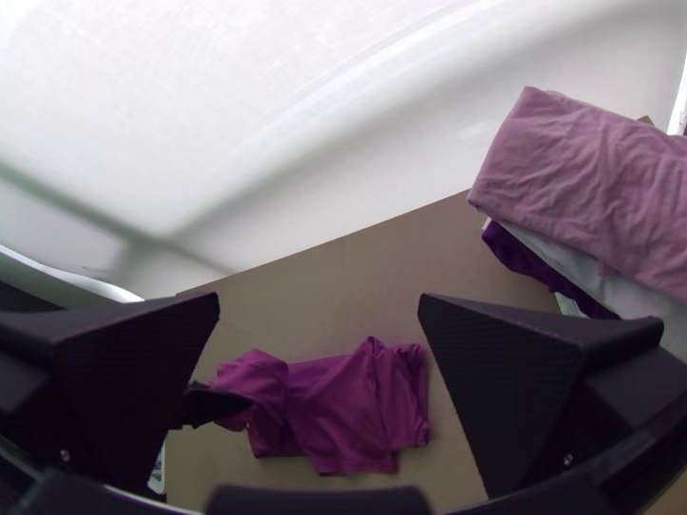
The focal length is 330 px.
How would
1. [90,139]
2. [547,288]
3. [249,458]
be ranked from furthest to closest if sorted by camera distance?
1. [249,458]
2. [90,139]
3. [547,288]

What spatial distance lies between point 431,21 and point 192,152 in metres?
0.431

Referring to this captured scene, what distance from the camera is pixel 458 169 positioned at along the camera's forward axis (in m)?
0.533

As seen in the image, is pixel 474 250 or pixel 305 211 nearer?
pixel 474 250

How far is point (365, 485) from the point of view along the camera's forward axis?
41.8cm

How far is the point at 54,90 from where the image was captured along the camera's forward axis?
30.2cm

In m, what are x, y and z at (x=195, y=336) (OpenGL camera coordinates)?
(-0.043, -0.025, -0.089)

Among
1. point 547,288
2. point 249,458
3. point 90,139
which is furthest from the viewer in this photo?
point 249,458

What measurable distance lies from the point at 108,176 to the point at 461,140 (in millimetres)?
673

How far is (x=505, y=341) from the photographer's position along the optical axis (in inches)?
2.52

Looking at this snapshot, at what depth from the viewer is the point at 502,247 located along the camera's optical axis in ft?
1.129

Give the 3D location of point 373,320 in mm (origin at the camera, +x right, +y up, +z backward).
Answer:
(48, -102, -517)

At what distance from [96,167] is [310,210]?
18.00 inches

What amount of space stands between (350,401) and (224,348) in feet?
1.202

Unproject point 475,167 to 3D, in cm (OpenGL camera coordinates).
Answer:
(22.9, 14.9, -51.6)

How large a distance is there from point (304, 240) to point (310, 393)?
1.286 ft

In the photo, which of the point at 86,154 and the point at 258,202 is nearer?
the point at 86,154

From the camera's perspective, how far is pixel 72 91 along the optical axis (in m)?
0.317

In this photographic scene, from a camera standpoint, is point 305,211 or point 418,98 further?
point 305,211

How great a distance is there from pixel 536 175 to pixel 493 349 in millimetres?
257

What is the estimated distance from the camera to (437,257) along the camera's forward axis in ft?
1.602

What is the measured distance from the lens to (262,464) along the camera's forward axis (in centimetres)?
53.3

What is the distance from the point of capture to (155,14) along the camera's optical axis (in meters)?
0.262
